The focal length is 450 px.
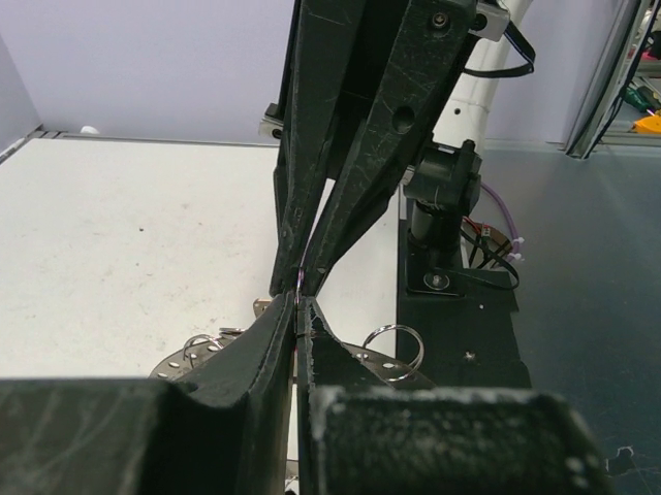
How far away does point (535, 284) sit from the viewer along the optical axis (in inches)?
21.73

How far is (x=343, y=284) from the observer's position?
551 mm

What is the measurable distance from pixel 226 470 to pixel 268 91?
818 mm

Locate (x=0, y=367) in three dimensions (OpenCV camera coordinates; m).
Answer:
(-0.357, 0.130, 0.463)

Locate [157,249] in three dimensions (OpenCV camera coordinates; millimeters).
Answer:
(-237, 2, 602)

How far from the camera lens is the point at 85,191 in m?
0.710

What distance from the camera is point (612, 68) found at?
26.93 inches

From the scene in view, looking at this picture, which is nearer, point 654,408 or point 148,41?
point 654,408

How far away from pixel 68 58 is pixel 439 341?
82.4cm

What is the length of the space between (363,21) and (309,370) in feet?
0.433

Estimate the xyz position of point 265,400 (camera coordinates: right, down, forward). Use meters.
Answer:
(-0.011, 0.026, 0.075)

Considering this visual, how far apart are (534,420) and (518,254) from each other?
59.6 cm

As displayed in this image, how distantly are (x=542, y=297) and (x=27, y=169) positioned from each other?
84.1 cm

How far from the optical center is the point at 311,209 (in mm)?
168

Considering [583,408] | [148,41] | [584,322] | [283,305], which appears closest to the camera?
[283,305]

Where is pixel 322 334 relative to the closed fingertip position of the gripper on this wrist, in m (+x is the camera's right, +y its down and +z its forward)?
(0.009, 0.002, -0.043)

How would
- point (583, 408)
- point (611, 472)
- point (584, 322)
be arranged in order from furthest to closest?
point (584, 322), point (583, 408), point (611, 472)

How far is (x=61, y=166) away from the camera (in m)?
0.765

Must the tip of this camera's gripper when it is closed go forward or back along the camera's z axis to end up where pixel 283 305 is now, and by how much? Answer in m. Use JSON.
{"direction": "back", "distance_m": 0.020}

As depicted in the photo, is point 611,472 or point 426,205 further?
point 426,205

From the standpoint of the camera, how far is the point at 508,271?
56.5cm

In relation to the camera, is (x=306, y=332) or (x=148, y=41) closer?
(x=306, y=332)

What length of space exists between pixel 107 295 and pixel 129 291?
1.05 inches

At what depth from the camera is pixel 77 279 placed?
0.561 metres

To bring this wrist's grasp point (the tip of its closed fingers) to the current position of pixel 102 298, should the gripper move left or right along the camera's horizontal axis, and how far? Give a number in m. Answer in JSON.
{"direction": "left", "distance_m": 0.269}

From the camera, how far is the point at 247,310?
1.713 feet

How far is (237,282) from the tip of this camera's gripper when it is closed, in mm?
420
